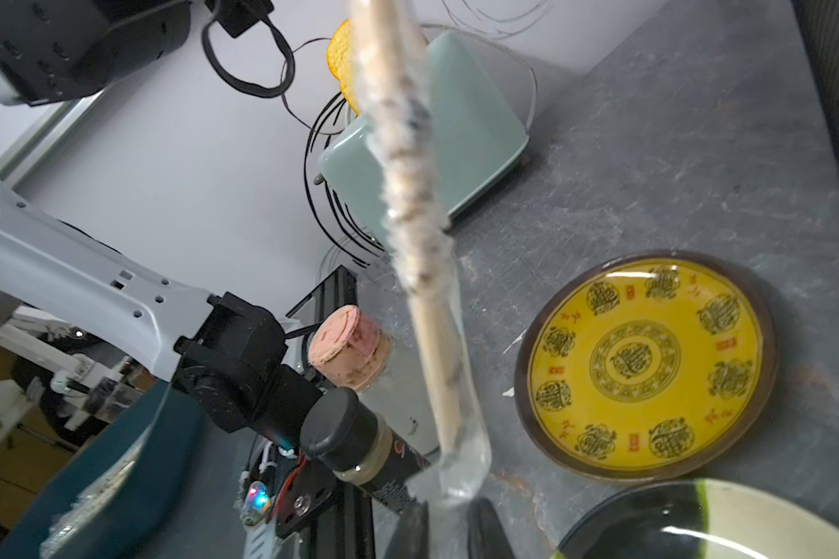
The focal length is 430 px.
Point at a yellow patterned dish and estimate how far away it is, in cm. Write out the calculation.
Position in the image: (648, 355)
Edges: (516, 380), (775, 353)
Size in pixels = √((775 - 516)² + (380 - 353)²) = 260 px
True size ≈ 14.5 cm
Depth = focal length × true size / size in pixels = 430 × 14.5 / 260 = 24.0 cm
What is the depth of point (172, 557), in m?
0.45
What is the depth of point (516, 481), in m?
0.27
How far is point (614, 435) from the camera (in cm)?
24.1
